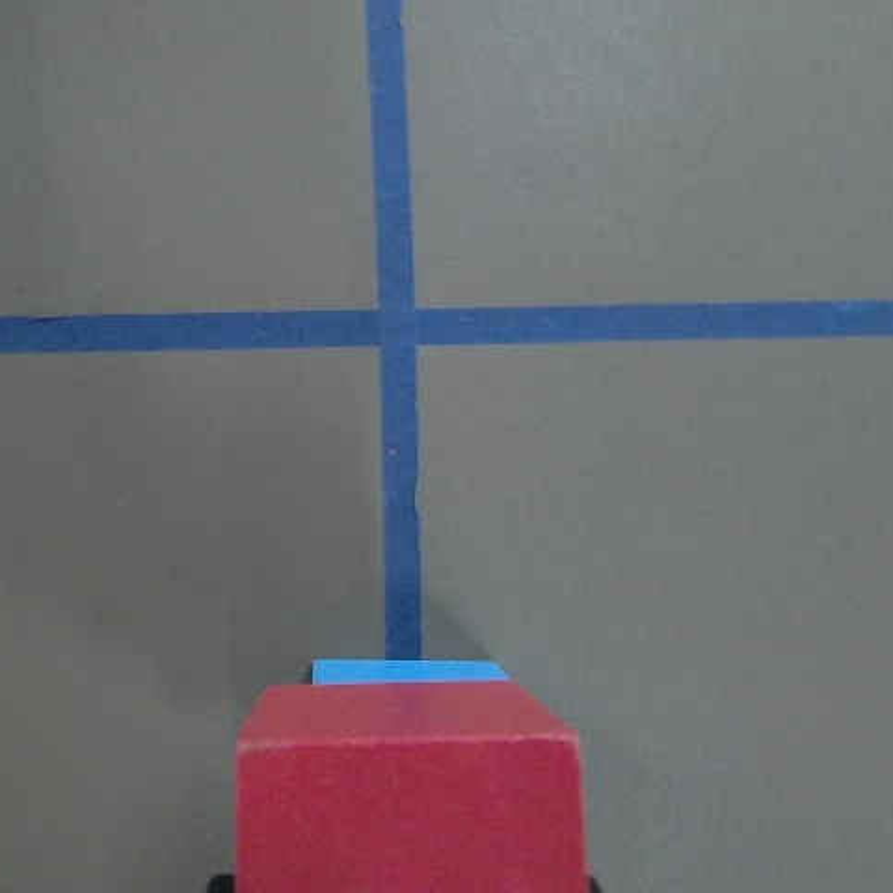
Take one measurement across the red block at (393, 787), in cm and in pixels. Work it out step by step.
Physical size ≈ 5.5 cm
Opposite edges: (239, 787), (581, 787)
Size in the image = 581 - 239 = 342 px
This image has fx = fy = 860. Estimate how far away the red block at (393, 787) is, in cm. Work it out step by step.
Distance from the camera = focal length × physical size / size in the image = 860 × 5.5 / 342 = 13.8 cm
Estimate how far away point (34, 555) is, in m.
0.233
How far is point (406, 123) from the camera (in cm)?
23.5
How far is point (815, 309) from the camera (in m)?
0.237
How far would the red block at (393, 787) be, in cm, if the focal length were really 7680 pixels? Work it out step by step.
Distance from the camera = focal length × physical size / size in the image = 7680 × 5.5 / 342 = 123.5 cm
